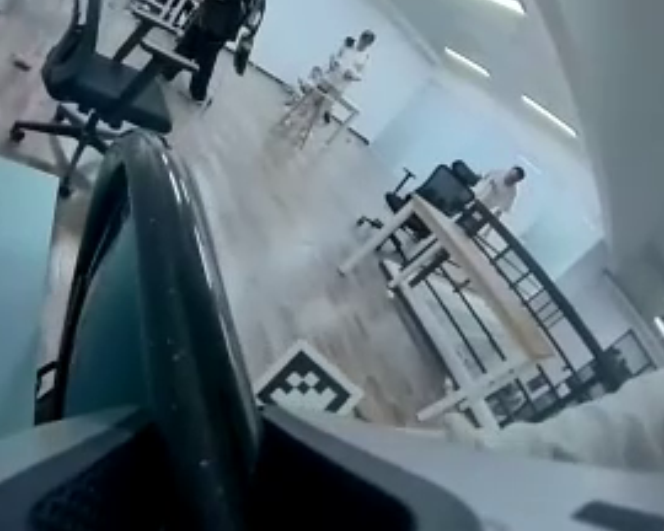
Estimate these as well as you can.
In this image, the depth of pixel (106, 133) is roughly 5.2 ft.
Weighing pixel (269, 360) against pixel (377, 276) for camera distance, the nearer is pixel (269, 360).
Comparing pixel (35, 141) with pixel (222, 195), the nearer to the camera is pixel (35, 141).
